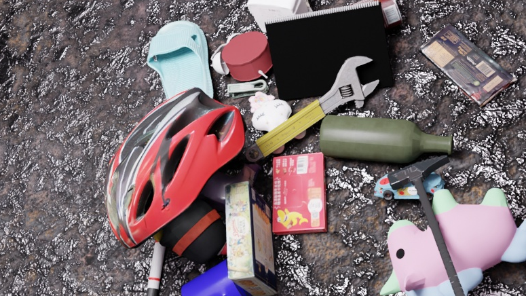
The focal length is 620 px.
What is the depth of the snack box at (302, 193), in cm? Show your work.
Endpoints: (299, 154), (299, 233)
Physical size ≈ 13.3 cm
Size in the image = 233 − 154 = 79 px
Depth = focal length × physical size ÷ size in the image = 620 × 13.3 ÷ 79 = 104.4 cm
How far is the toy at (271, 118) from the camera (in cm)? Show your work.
Endpoints: (270, 94), (270, 151)
Physical size ≈ 10.3 cm
Size in the image = 151 − 94 = 57 px
Depth = focal length × physical size ÷ size in the image = 620 × 10.3 ÷ 57 = 112.0 cm
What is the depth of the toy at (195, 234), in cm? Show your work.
Endpoints: (167, 249), (215, 208)
Physical size ≈ 10.5 cm
Size in the image = √((215 − 167)² + (249 − 208)²) = 63 px
Depth = focal length × physical size ÷ size in the image = 620 × 10.5 ÷ 63 = 103.3 cm
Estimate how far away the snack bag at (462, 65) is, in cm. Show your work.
Endpoints: (431, 37), (499, 93)
Physical size ≈ 14.8 cm
Size in the image = √((499 − 431)² + (93 − 37)²) = 88 px
Depth = focal length × physical size ÷ size in the image = 620 × 14.8 ÷ 88 = 104.3 cm
